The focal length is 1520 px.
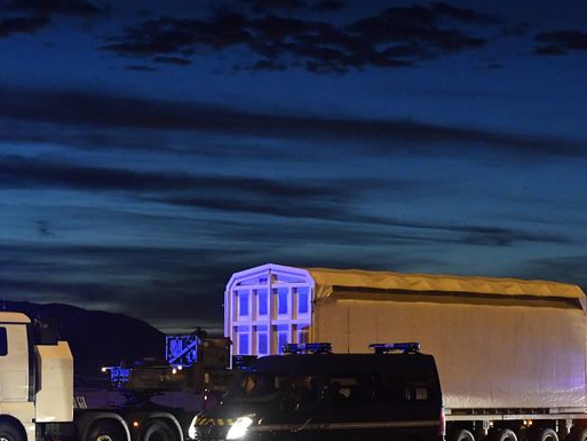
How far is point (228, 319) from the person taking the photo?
34.2 meters

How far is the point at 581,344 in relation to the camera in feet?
125

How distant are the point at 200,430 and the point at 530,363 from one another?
11103 millimetres

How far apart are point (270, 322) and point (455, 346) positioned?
4.71 metres

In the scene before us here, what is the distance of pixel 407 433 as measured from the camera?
1182 inches

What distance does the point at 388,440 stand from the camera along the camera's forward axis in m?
29.7

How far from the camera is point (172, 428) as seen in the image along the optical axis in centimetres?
3008

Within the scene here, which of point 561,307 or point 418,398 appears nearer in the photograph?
point 418,398

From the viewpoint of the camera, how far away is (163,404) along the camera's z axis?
3071 centimetres

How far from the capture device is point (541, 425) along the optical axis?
118 feet

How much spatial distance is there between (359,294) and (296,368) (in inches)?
188

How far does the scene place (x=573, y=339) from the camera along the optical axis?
37.8 meters

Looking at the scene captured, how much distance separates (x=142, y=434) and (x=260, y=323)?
15.7ft

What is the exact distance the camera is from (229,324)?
1343 inches

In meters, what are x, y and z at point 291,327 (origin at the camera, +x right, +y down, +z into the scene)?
(-0.05, 2.30, 32.81)

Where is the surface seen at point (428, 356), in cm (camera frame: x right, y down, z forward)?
(277, 279, 3125)

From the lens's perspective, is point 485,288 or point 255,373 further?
point 485,288

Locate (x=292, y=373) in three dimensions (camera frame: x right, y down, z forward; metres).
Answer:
(-0.02, 2.91, 28.89)

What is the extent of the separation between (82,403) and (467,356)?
10.00 m

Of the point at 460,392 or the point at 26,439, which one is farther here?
the point at 460,392

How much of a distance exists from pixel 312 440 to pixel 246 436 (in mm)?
1447
